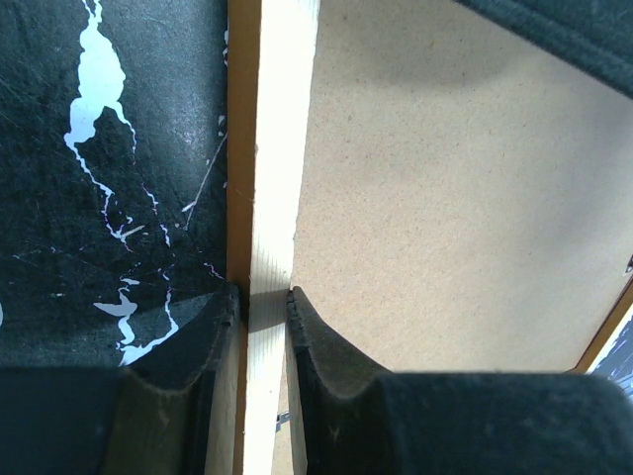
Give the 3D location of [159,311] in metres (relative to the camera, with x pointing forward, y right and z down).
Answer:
(0.143, -0.054, 0.025)

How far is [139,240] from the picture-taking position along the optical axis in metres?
0.12

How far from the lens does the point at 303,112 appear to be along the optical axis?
112mm

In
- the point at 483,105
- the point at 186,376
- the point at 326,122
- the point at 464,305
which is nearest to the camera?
the point at 186,376

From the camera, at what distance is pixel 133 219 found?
12.1cm

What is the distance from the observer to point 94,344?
135 mm

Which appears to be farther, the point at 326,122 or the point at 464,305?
the point at 464,305

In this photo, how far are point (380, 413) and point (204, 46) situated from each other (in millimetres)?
102

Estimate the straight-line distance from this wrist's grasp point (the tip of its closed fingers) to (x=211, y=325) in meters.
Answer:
0.05

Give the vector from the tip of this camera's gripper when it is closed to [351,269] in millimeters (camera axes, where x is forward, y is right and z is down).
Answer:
(29, 33, -6)

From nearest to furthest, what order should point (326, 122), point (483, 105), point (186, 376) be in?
point (186, 376) < point (326, 122) < point (483, 105)

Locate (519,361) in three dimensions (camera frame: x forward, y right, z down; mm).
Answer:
(330, 149, 92)

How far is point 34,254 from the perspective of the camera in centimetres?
11.0

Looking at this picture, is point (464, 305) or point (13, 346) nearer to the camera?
point (13, 346)

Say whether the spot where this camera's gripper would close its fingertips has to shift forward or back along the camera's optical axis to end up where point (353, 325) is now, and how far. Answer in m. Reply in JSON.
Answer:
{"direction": "forward", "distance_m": 0.051}

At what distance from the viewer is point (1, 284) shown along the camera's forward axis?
0.357ft

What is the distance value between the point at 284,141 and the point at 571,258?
0.24m

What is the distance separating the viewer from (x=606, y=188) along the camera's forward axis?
0.836 ft

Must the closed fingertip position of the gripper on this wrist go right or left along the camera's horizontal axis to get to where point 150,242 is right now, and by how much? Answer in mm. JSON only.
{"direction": "left", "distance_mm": 32}

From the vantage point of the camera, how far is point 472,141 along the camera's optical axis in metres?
0.17

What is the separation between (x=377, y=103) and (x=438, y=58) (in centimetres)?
2.5

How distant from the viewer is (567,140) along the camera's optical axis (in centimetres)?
20.8

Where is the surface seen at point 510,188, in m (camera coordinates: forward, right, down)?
(0.205, 0.088, -0.022)

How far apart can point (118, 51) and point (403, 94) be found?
8.8 cm

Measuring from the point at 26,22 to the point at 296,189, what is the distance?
0.245 feet

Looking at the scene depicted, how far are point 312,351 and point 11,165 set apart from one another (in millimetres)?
85

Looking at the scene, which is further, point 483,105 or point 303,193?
point 483,105
